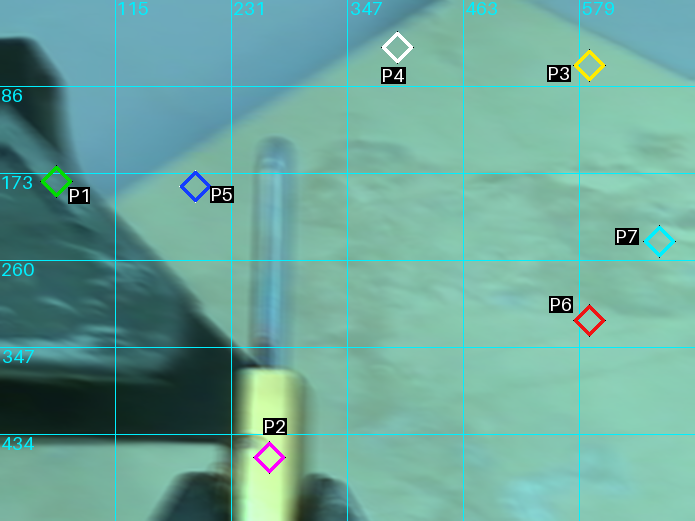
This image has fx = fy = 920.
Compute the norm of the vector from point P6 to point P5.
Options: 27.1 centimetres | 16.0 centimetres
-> 27.1 centimetres
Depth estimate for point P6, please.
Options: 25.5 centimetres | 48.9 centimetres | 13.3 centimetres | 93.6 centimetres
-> 48.9 centimetres
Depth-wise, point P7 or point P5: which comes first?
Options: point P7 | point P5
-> point P7
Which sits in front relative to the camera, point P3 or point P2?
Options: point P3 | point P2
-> point P2
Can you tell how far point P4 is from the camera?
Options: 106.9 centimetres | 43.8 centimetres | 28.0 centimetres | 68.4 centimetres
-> 68.4 centimetres
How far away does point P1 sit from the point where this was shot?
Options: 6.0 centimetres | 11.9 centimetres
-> 11.9 centimetres
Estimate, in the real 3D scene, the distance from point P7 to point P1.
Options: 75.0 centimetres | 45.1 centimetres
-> 45.1 centimetres
